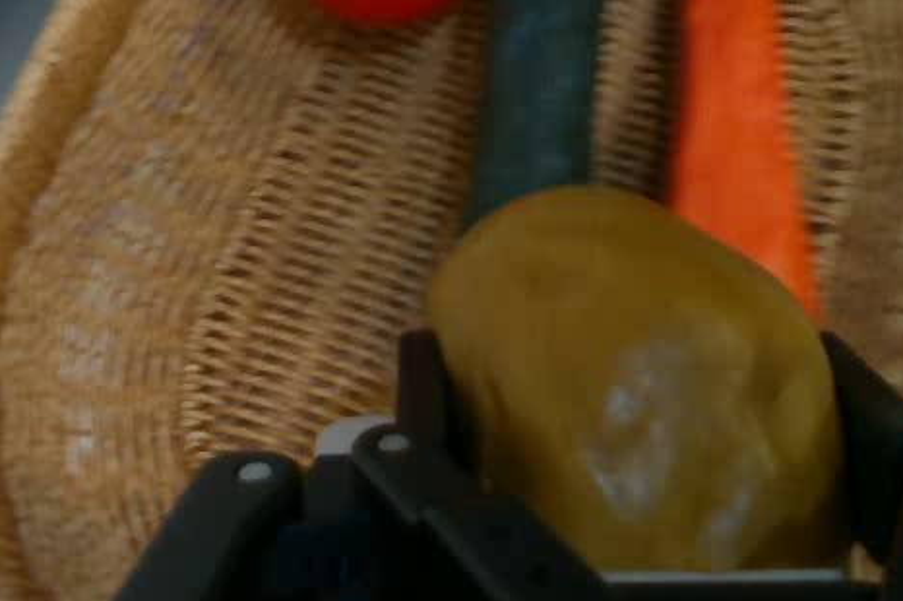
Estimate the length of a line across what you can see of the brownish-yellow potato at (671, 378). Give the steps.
True size ~ 4.9 cm
Opposite edges: (463, 397), (828, 365)
Apparent size = sqrt((828 - 463)**2 + (397 - 365)**2) = 366 px
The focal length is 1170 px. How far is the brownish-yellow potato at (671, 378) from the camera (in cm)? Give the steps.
Depth = focal length * true size / apparent size = 1170 * 4.9 / 366 = 15.7 cm
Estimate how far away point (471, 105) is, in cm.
38.4
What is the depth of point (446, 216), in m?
0.370
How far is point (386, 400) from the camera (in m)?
0.347
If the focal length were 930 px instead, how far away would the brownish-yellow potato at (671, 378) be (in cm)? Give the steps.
Depth = focal length * true size / apparent size = 930 * 4.9 / 366 = 12.5 cm
